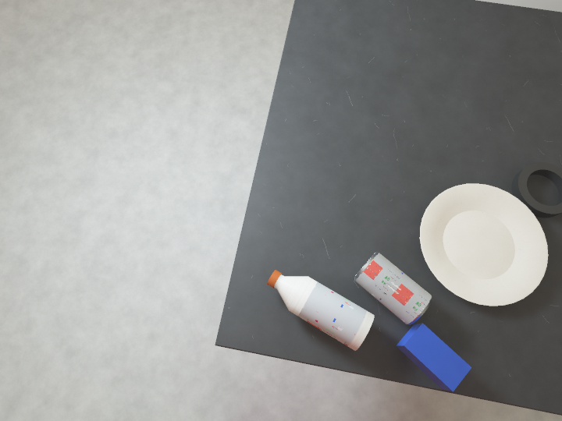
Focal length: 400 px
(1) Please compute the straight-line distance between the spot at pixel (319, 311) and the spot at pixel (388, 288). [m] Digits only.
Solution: 0.12
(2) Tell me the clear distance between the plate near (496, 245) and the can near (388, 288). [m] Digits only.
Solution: 0.04
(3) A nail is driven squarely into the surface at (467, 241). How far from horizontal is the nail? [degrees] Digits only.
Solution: 90
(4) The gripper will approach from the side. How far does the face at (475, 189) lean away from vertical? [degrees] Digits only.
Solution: 68
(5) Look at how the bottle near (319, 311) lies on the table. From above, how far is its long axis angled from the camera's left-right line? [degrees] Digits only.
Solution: 31
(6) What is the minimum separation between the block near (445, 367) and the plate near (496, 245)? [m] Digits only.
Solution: 0.08
